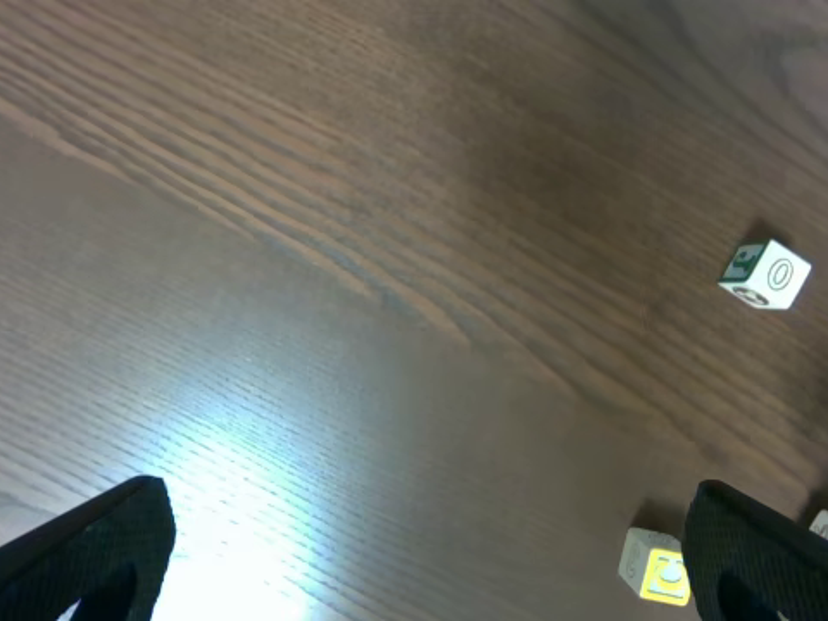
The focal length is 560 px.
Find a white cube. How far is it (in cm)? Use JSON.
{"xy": [766, 275], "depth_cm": 32.0}
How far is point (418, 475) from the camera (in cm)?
33.4
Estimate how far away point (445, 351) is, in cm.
33.4
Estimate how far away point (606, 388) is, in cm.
34.3
